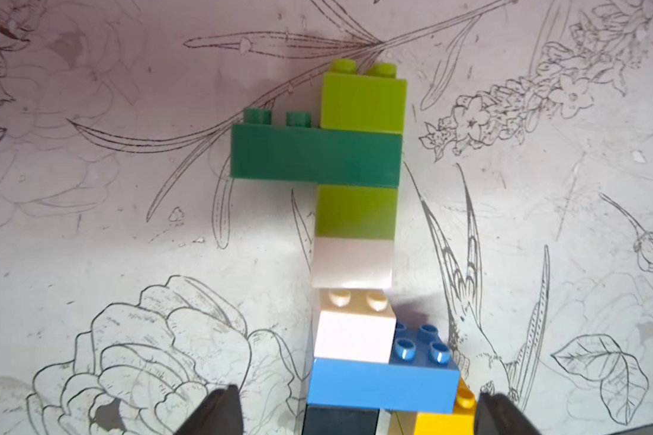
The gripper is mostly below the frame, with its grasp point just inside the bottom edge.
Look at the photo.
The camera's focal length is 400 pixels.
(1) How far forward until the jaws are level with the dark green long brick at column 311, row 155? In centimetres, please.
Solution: 7.7 centimeters.
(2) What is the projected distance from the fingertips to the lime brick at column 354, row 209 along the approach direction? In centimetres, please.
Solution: 7.4 centimeters.
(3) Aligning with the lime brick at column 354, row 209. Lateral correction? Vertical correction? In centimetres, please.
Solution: Left by 0.3 centimeters, up by 1.1 centimeters.
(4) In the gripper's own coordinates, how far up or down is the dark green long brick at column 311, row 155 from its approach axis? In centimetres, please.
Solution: Up by 3.1 centimeters.
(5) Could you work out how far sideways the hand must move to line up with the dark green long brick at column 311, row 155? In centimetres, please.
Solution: Left by 1.9 centimeters.
